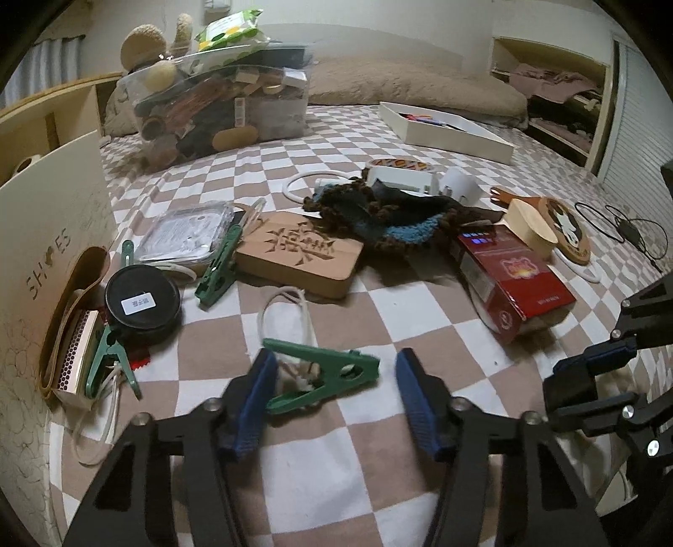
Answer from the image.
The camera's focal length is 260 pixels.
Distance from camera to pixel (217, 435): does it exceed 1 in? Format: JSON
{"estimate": true}
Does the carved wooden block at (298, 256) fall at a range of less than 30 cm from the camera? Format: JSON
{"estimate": true}
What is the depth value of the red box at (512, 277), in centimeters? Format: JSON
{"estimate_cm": 12.4}
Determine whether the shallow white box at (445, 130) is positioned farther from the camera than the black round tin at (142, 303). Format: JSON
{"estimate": true}
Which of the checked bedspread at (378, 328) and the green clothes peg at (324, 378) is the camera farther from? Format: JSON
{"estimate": "checked bedspread"}
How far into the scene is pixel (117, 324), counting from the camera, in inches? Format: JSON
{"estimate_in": 3.9}
